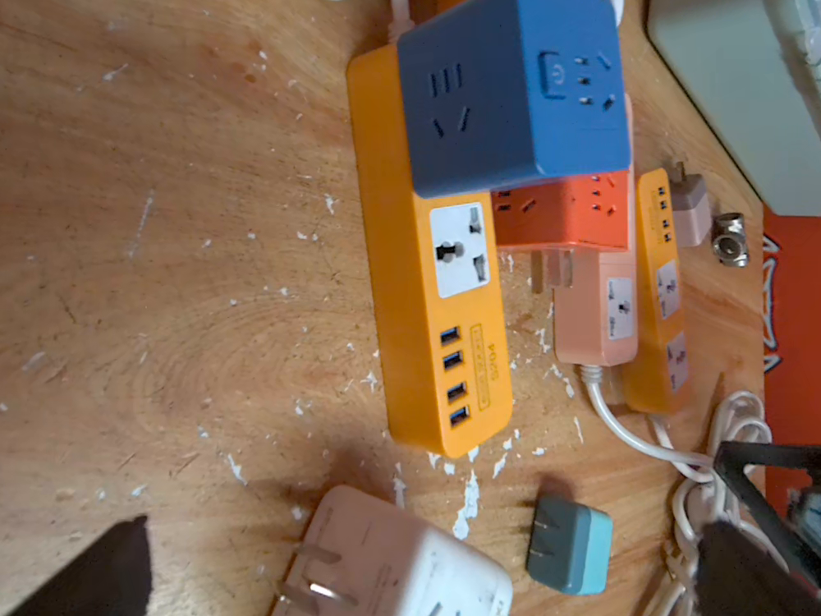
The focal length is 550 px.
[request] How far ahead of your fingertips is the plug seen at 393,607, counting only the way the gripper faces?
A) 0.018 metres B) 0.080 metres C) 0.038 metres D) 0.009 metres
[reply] C)
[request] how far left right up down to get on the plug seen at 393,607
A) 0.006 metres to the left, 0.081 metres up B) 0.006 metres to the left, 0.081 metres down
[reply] B)
